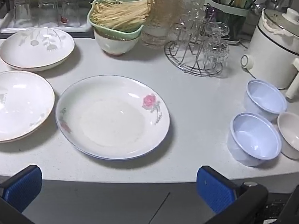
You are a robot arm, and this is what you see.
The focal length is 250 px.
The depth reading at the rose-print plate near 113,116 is 46.8 cm.
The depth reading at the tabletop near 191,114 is 50.6 cm.
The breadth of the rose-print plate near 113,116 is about 19.8 cm.
